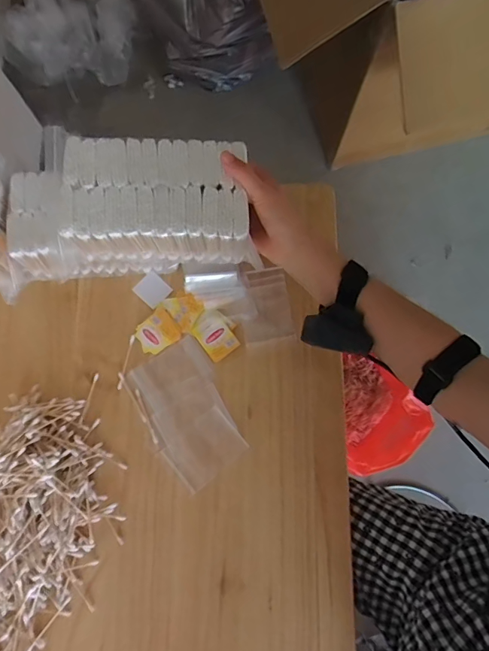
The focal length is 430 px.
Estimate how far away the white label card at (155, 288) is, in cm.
59.9
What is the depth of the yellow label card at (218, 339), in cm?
57.8
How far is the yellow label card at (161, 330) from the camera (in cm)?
58.4
